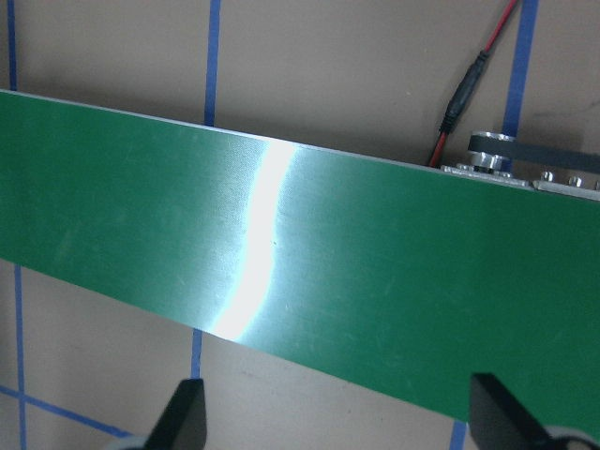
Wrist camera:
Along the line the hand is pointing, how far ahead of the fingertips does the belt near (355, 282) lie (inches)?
4.9 inches
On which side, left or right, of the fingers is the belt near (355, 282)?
Right
